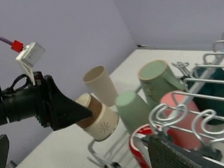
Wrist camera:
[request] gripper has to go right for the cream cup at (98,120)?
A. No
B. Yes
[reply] B. Yes
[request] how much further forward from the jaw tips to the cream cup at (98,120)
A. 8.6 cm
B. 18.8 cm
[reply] B. 18.8 cm
